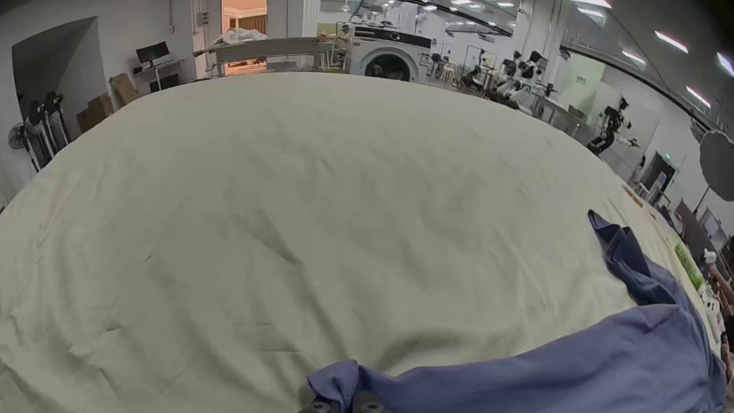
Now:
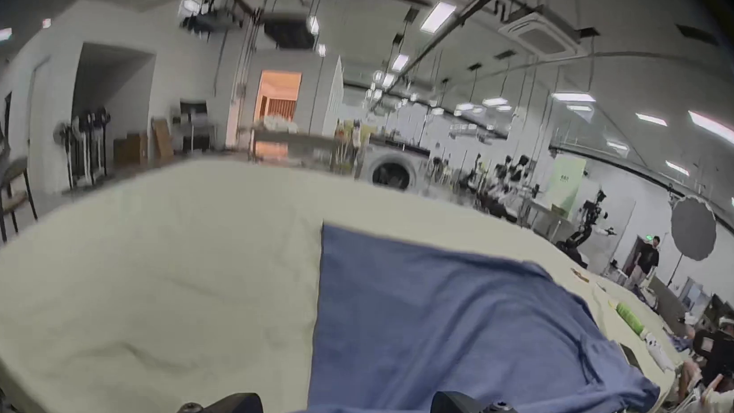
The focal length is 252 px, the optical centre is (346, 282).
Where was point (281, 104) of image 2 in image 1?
[250, 22]
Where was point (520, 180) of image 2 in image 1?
[533, 77]
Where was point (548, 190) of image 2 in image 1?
[563, 90]
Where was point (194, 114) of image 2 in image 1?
[156, 58]
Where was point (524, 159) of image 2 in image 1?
[535, 56]
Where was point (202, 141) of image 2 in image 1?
[171, 81]
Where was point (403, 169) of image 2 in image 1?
[401, 61]
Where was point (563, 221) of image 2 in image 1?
[581, 124]
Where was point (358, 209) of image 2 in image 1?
[341, 103]
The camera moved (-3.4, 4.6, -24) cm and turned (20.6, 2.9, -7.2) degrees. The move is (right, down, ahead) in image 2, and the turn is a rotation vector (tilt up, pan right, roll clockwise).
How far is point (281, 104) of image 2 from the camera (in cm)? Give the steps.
Same point in image 1: (250, 22)
Lens distortion: too large to triangulate
Depth ≈ 556.9 cm
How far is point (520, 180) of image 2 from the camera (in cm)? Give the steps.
Same point in image 1: (533, 77)
Lens distortion: too large to triangulate
Depth ≈ 405.0 cm
